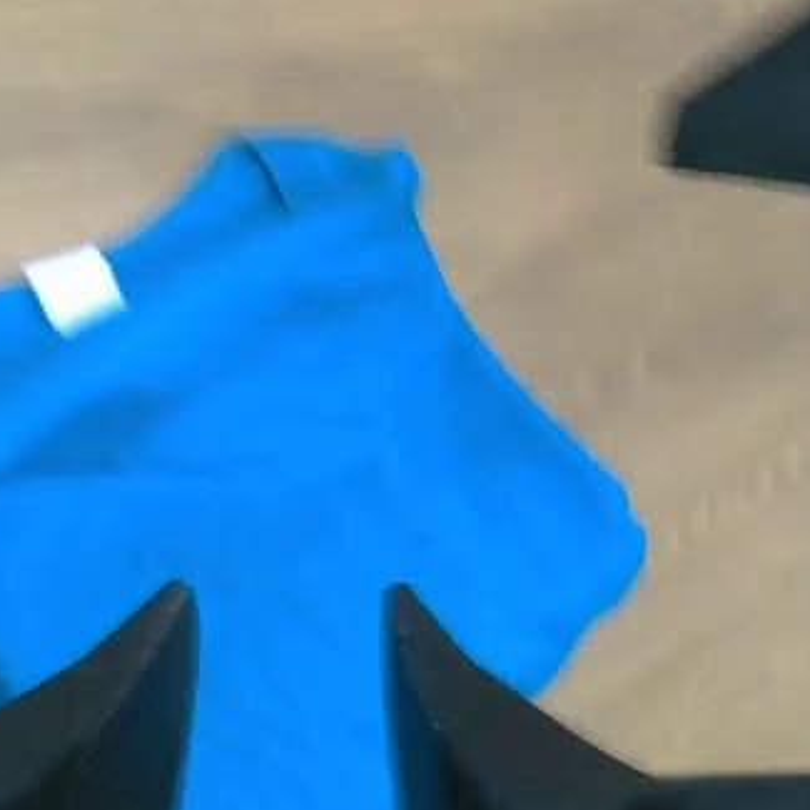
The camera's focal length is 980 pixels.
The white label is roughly 25 mm across.
